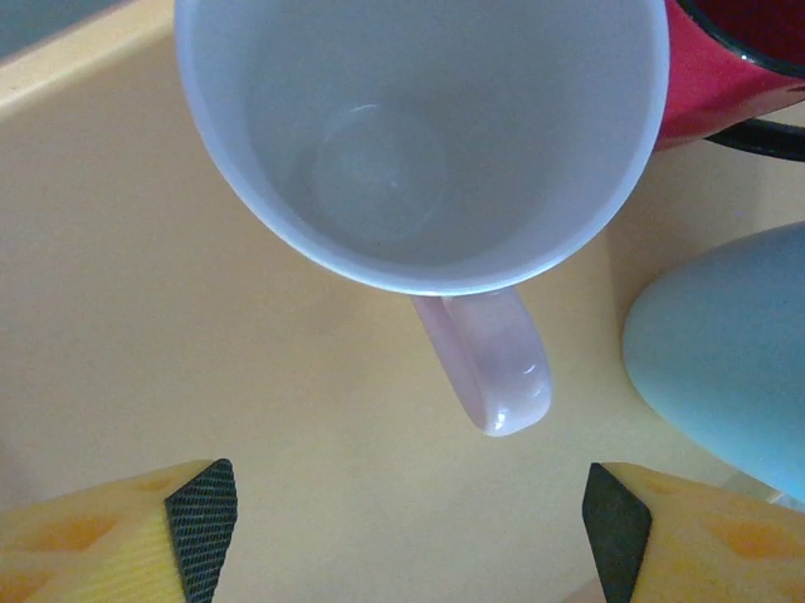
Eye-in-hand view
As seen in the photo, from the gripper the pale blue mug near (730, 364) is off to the right.
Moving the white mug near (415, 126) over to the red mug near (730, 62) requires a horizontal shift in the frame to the right.
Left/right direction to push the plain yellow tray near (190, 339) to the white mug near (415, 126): right.
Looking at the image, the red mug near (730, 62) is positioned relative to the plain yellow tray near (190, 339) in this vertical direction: up.
